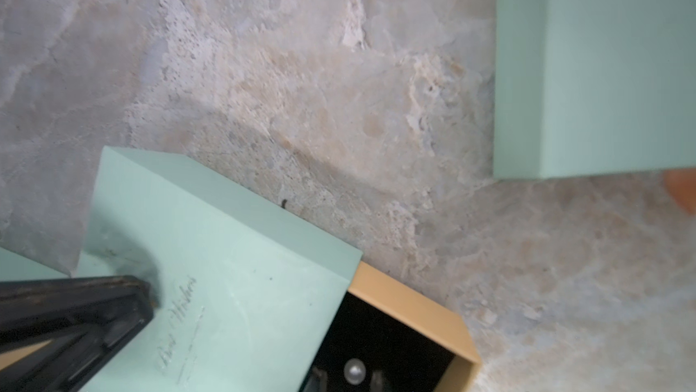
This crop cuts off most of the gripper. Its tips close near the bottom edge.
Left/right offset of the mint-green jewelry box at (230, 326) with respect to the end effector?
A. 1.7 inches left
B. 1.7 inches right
A
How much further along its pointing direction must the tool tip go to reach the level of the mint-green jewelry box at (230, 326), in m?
0.009 metres
